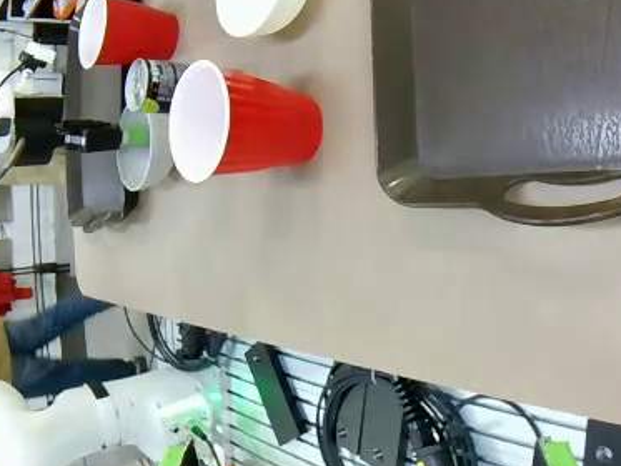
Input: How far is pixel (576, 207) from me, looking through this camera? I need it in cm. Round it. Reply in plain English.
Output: Measured from the camera, pixel (576, 207) is 31 centimeters away.
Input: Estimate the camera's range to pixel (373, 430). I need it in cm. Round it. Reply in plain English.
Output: Pixel (373, 430) is at a depth of 68 centimeters.
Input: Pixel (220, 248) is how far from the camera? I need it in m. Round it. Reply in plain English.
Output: Seen from the camera, pixel (220, 248) lies at a depth of 0.67 meters.
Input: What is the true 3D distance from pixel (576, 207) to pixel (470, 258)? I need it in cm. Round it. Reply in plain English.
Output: The distance of pixel (576, 207) from pixel (470, 258) is about 11 centimeters.
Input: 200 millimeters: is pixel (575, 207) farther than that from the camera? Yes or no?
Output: Yes.
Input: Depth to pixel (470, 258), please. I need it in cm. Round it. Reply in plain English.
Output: Pixel (470, 258) sits 41 centimeters from the camera.
